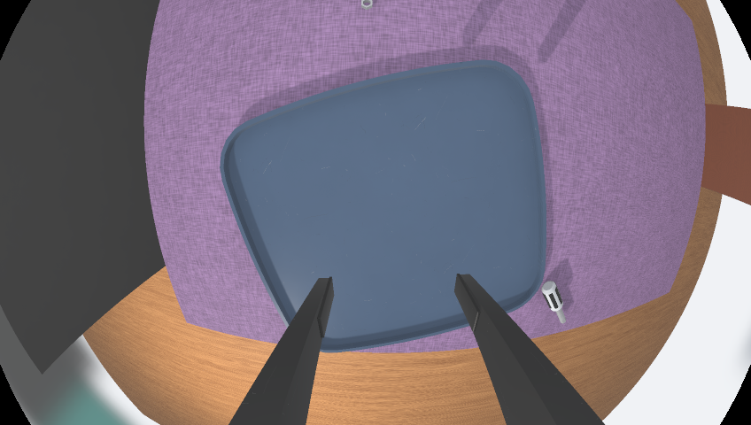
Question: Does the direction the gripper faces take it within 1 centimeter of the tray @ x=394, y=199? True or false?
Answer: False

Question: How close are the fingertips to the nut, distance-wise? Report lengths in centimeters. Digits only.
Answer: 22.3

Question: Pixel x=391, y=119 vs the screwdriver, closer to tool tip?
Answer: pixel x=391, y=119

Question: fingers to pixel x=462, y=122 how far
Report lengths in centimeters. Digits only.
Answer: 15.0

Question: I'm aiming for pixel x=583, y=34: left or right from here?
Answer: right

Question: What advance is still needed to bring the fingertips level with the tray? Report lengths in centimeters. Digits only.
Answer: 9.7

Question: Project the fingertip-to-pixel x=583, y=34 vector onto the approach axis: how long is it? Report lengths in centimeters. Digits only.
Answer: 9.9

